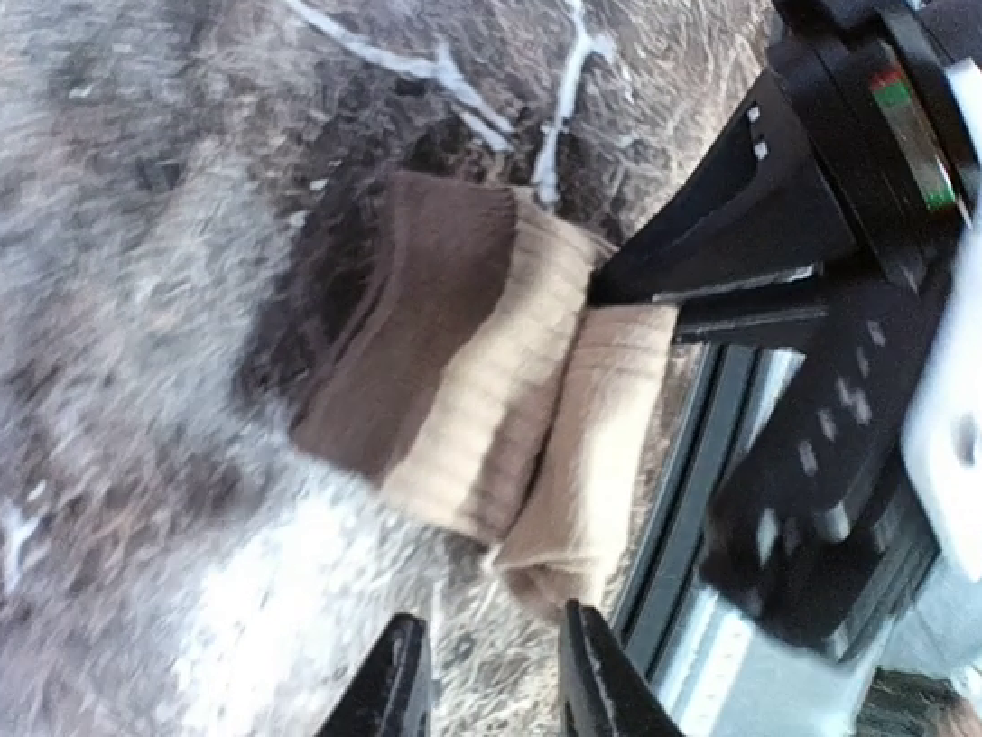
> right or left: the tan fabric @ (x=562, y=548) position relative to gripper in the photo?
right
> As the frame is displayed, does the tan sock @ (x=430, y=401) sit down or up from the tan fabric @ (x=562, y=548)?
up
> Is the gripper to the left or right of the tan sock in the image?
right
